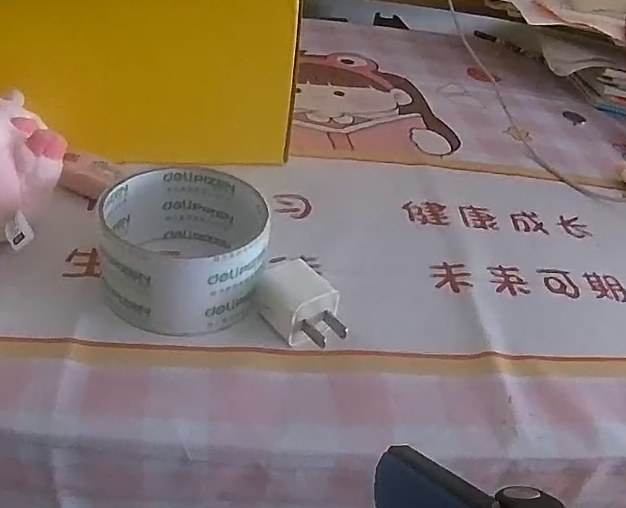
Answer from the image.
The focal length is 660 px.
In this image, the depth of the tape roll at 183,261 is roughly 28.1 centimeters.
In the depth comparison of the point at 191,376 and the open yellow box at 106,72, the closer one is the point at 191,376.
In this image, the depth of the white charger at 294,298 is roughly 30.2 centimeters.
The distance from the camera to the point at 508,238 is 41.5 centimeters.
